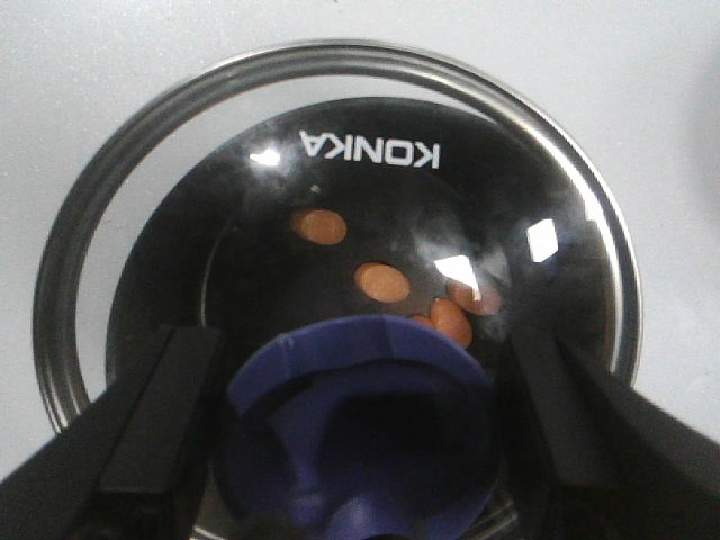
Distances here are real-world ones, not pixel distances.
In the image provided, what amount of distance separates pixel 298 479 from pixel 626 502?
0.178 ft

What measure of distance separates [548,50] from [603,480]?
22.7 centimetres

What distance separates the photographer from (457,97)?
0.204 meters

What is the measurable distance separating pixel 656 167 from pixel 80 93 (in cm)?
27.0

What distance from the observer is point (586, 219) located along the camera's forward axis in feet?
0.668

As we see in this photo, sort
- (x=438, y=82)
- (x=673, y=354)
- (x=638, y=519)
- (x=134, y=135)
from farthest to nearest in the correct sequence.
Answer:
(x=673, y=354), (x=438, y=82), (x=134, y=135), (x=638, y=519)

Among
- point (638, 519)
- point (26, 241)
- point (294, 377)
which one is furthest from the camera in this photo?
point (26, 241)

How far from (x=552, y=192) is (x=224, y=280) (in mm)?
134

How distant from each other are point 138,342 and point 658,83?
26.1 cm

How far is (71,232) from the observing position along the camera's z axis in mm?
171

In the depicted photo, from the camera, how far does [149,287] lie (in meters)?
0.215

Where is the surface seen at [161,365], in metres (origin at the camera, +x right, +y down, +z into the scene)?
(-0.034, 0.020, 0.094)

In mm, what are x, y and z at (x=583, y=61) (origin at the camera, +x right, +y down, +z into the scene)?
(105, -87, 262)

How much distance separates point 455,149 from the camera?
0.699 ft

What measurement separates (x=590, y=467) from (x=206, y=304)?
0.178 metres

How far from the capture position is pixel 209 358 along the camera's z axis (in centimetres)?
9.7

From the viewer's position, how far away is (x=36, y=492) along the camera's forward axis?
6.8cm

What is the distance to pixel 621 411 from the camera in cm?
8.2

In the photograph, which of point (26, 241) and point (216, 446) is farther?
point (26, 241)

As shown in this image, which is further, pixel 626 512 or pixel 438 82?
pixel 438 82

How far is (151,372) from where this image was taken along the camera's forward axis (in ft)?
0.300

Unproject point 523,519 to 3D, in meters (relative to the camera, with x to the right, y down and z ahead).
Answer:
(0.026, 0.044, 0.090)

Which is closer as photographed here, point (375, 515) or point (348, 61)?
point (375, 515)
